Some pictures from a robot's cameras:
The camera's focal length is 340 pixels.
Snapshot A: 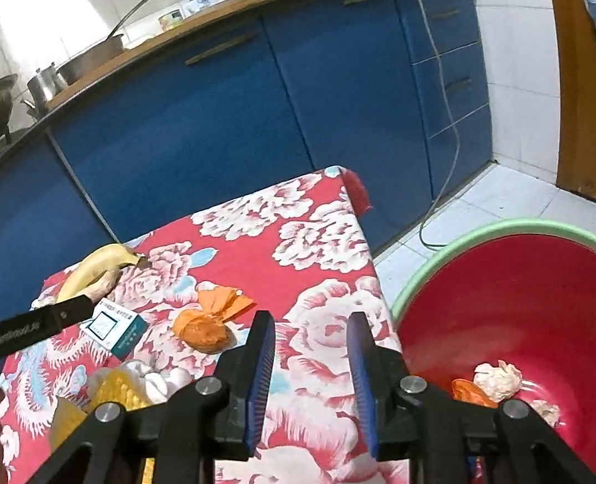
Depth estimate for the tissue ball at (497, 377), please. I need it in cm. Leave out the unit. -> 35.9
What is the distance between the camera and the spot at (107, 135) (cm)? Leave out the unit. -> 53.8
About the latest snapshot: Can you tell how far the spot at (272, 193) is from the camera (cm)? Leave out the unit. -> 43.8
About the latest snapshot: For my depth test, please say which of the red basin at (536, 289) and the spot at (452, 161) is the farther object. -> spot at (452, 161)
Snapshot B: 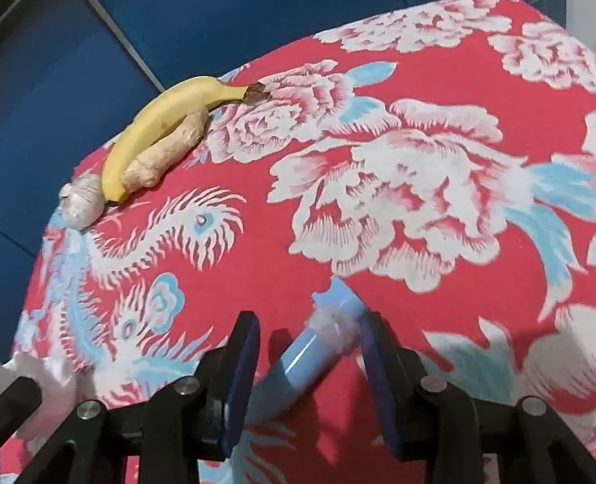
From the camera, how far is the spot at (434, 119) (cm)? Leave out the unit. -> 17.0
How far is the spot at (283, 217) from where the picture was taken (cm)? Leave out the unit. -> 17.8
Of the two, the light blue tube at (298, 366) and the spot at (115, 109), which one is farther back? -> spot at (115, 109)
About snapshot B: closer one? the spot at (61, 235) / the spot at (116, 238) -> spot at (116, 238)
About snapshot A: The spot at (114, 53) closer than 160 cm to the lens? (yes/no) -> Yes
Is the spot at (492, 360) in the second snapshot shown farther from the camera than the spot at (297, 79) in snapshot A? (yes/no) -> No
